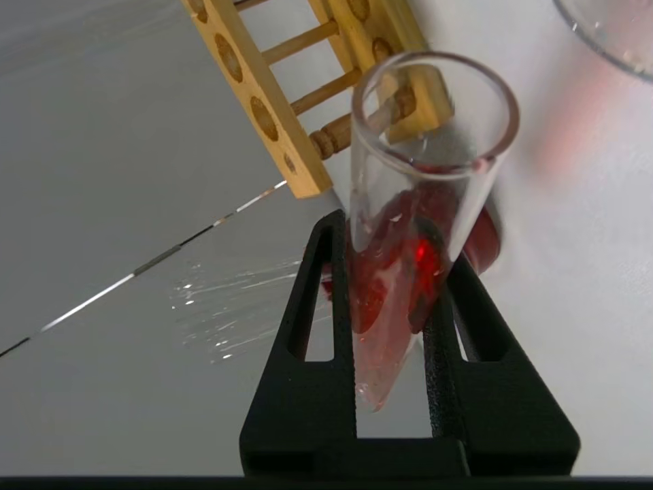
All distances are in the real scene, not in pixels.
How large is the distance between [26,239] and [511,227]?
36.3 cm

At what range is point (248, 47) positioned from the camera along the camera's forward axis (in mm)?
185

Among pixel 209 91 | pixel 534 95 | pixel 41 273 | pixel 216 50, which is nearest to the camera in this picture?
pixel 534 95

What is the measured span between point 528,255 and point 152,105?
12.76 inches

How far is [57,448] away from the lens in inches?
14.87

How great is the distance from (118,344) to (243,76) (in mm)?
290

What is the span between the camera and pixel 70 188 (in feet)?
1.200

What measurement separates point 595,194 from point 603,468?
0.243m

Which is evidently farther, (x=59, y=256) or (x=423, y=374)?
(x=423, y=374)

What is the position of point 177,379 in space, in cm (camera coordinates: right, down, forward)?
(-13.6, 12.3, 40.7)

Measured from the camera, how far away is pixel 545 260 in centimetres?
23.6

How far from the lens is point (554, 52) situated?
16.3 cm

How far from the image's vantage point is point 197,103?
15.55 inches

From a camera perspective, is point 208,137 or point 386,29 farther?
point 208,137

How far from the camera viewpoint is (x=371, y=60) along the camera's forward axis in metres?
0.236

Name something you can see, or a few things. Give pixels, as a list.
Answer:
- tube (414, 203)

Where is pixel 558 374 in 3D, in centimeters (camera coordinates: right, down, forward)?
(15.7, 8.8, 29.1)

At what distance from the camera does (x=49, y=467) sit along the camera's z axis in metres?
0.377
